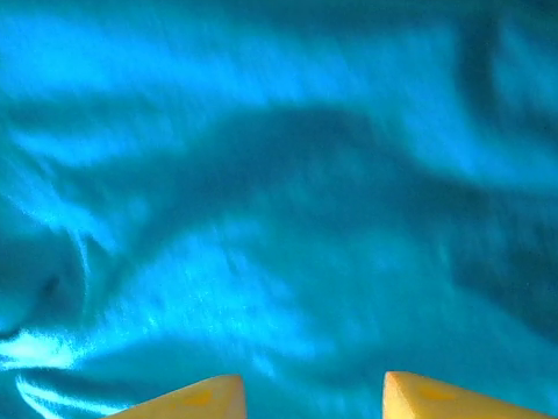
Say which is more distant from the camera: the surface at (400, 162) or the surface at (8, 79). Answer: The surface at (8, 79).
Work out whether the surface at (47, 258) or the surface at (208, 89) is the more distant one. Answer: The surface at (47, 258).
which is deeper the surface at (238, 76) or the surface at (441, 411) Answer: The surface at (238, 76).
Can you tell me which is farther away, the surface at (136, 299) or the rumpled t-shirt located at (284, 176)? Answer: The surface at (136, 299).
Give me the direct distance from the rumpled t-shirt located at (284, 176) to the surface at (8, 79). No need to be exact. Answer: Roughly 9 centimeters.
Based on this photo, what's the distance between the surface at (136, 299) and the surface at (441, 411)? No need to be exact. Answer: Roughly 11 centimeters.
